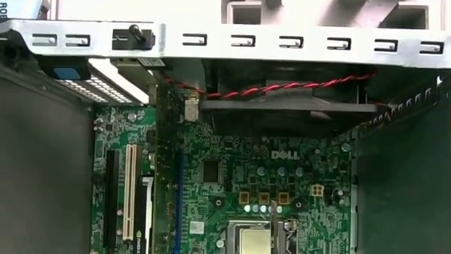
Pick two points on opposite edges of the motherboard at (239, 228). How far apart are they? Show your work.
True span ~ 24.1 cm
Edges: (92, 219), (348, 235)
Apparent span = sqrt((348 - 92)**2 + (235 - 219)**2) = 256 px
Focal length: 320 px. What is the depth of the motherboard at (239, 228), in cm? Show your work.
Depth = focal length * true span / apparent span = 320 * 24.1 / 256 = 30.1 cm
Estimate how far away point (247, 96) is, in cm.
15.6
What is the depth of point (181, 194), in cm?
29.0
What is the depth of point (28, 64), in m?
0.20
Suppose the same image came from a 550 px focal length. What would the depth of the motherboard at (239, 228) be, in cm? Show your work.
Depth = focal length * true span / apparent span = 550 * 24.1 / 256 = 51.8 cm
